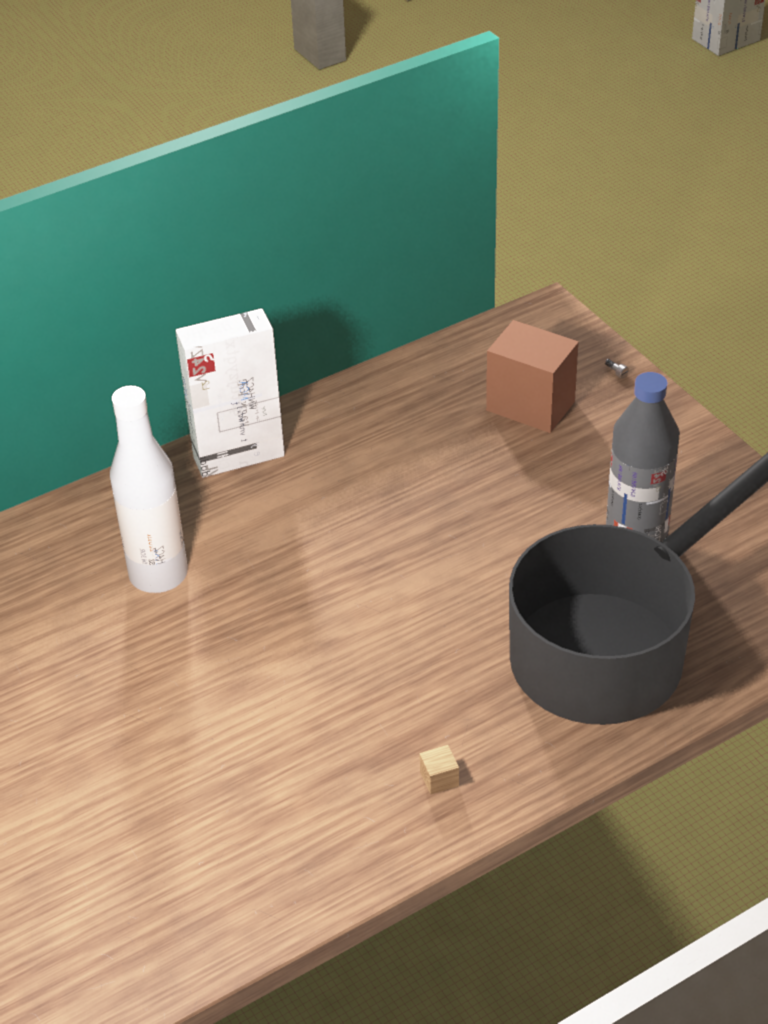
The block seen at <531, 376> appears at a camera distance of 1.90 m.
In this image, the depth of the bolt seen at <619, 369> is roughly 1.99 m.
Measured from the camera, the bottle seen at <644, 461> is 1.70 m away.
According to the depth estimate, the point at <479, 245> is 2.24 m from the camera.
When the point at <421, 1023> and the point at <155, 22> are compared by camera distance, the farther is the point at <155, 22>.
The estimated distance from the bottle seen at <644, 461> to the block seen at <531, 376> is 0.23 m.
